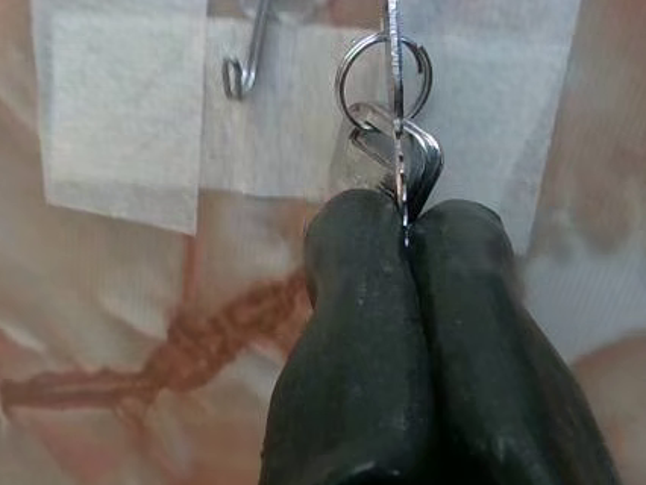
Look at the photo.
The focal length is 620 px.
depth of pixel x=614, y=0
97 mm
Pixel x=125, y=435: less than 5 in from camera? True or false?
false
